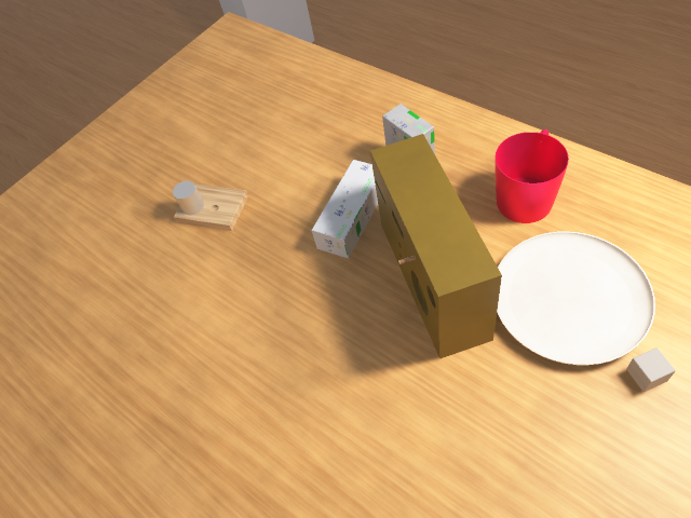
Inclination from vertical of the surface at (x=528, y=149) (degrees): 4°
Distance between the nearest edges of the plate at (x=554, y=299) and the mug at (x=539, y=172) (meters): 0.029 meters
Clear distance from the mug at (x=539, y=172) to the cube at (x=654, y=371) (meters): 0.207 meters
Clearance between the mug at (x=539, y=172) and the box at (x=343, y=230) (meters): 0.143 meters
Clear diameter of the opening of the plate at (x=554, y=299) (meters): 0.171 meters
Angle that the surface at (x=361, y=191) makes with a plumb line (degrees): 90°
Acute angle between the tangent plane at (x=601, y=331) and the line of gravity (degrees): 90°
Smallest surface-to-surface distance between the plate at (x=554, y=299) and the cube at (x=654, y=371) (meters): 0.010 meters
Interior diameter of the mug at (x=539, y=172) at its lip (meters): 0.082 meters
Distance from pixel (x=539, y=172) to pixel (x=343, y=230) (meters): 0.266 meters
